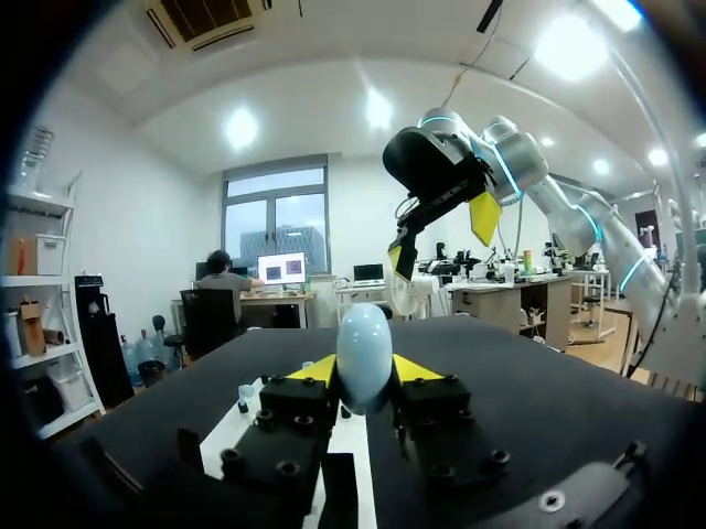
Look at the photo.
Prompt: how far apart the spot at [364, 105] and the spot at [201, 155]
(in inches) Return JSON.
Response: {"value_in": 80.9}

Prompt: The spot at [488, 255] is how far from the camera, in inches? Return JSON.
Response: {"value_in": 105.6}

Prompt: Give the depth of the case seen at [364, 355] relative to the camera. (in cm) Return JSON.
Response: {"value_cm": 9.2}

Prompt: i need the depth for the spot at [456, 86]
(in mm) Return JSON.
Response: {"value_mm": 1475}

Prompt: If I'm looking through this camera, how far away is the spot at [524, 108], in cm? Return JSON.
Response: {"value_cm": 154.5}

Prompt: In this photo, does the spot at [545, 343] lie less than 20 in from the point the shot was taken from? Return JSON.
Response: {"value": false}

